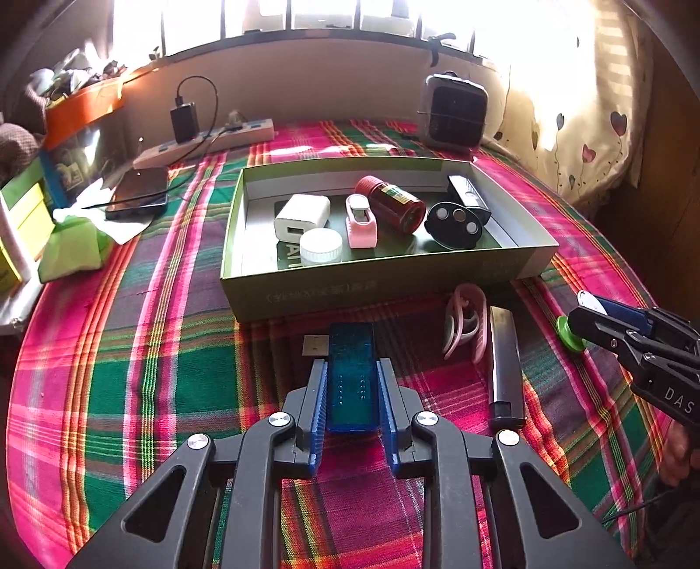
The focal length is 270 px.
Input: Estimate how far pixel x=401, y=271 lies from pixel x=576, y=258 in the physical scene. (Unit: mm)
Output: 237 millimeters.
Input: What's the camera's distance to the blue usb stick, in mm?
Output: 112 millimeters.
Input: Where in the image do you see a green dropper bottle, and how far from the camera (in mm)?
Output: I can't spot any green dropper bottle.
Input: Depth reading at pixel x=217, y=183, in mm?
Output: 260 millimeters.
